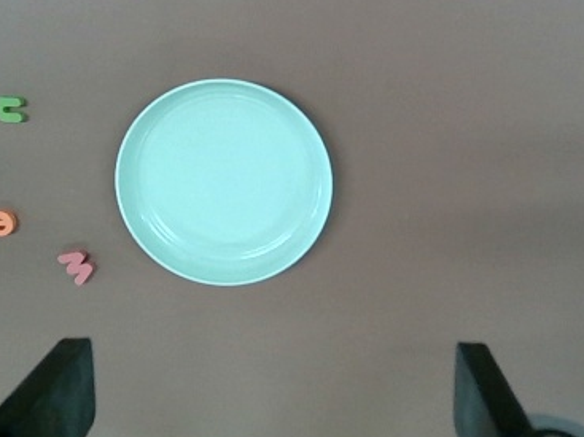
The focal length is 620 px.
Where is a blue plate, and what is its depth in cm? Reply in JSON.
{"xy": [223, 169], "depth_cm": 58.4}
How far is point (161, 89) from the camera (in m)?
0.572
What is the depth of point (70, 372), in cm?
13.5
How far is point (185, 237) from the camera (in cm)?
59.8
